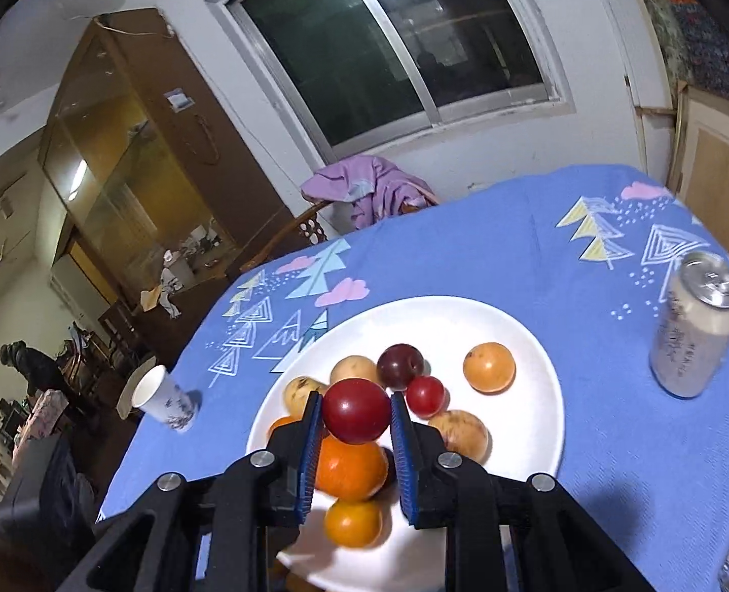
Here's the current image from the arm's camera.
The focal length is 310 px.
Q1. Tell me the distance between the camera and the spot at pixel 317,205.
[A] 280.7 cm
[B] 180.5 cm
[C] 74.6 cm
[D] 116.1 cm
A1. D

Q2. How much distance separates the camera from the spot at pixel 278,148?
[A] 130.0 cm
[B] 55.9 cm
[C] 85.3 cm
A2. A

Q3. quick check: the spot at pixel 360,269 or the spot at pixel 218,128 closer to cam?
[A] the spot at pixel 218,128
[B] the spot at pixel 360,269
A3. B

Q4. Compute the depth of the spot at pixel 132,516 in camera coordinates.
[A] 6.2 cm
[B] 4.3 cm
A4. B

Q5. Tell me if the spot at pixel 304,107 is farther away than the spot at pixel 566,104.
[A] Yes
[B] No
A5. A

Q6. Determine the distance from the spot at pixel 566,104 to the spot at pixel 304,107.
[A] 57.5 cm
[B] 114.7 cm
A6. B

